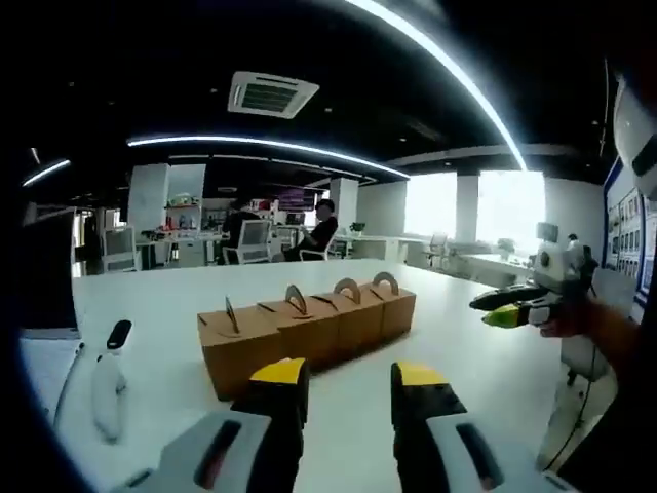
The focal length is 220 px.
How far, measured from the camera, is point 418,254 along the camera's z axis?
4697 mm

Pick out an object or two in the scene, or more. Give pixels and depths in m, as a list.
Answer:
- white table [482, 370]: 0.277 m

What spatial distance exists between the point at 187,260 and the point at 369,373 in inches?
119.73

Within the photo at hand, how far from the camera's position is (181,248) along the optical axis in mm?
2314

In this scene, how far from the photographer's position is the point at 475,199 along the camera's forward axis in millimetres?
3806

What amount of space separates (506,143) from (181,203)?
5587 millimetres

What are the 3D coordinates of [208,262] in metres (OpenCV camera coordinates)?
(-2.258, -0.043, 3.078)

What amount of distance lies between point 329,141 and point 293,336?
4144 millimetres

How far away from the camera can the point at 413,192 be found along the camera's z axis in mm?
4936

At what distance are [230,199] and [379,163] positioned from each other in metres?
3.88

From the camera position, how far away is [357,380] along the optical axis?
27.6 cm

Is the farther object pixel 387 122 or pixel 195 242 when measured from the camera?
pixel 387 122

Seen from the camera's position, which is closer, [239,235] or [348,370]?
[348,370]

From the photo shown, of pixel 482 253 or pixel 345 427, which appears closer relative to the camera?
pixel 345 427

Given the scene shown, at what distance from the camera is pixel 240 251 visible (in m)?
2.39

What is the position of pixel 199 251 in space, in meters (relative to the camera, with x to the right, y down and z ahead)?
(-2.017, -0.192, 2.508)

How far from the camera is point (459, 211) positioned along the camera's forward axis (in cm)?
412.3

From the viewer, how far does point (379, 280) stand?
45.0cm
